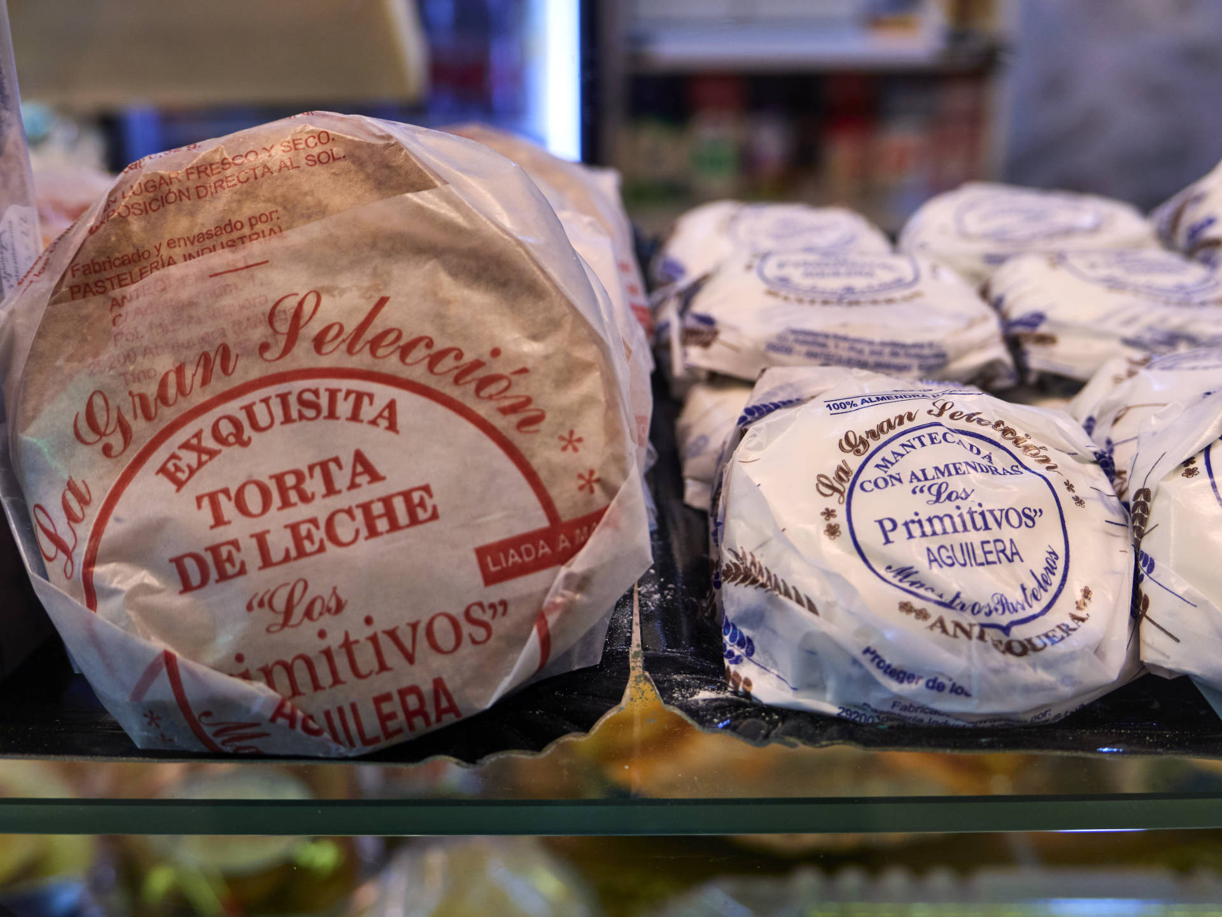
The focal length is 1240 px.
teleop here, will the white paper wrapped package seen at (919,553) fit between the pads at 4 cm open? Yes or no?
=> No.
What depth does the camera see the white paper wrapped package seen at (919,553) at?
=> Approx. 8.3 in.
